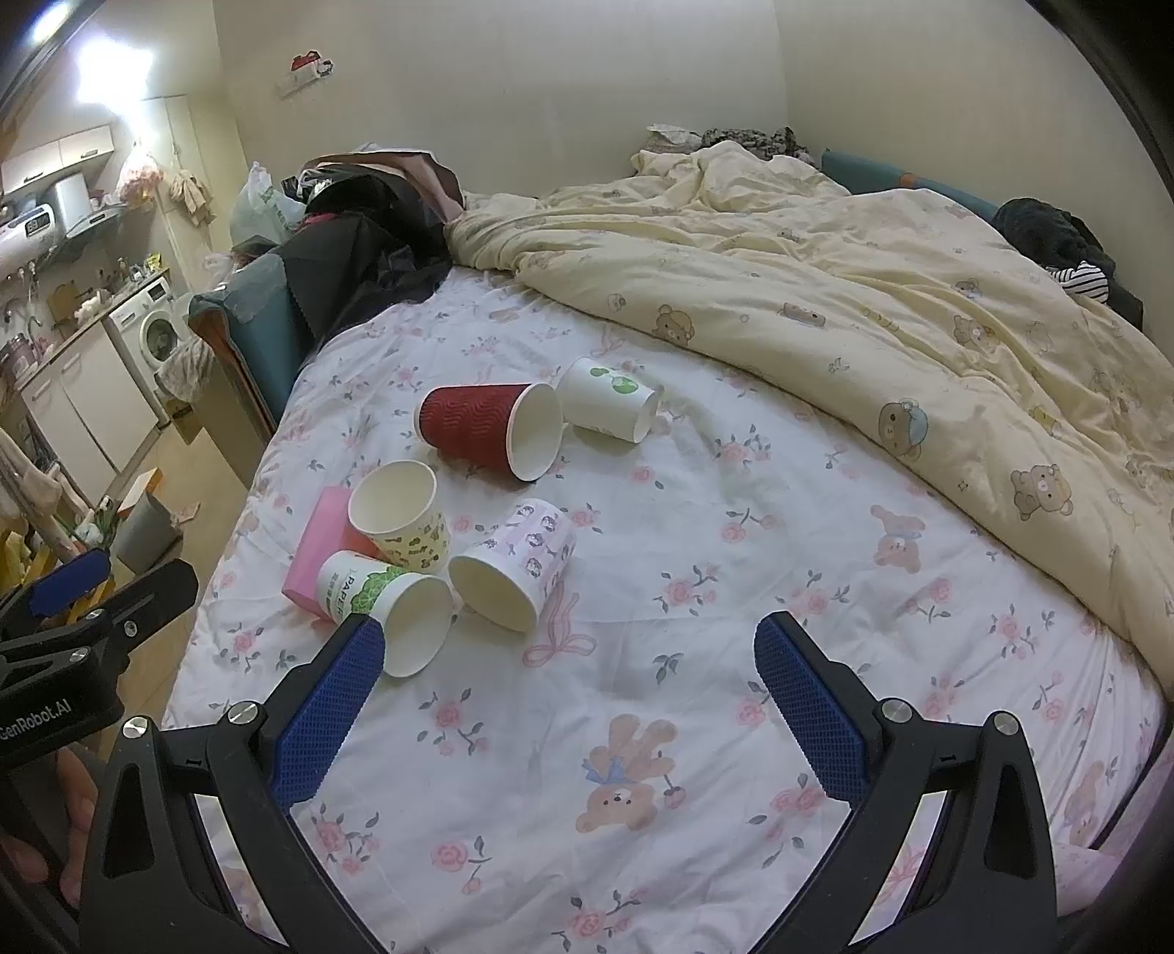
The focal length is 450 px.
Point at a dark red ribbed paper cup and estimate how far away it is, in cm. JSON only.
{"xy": [507, 428], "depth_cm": 35.7}
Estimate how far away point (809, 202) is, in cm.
72.0
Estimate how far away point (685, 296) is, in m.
0.485
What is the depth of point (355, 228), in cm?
80.0
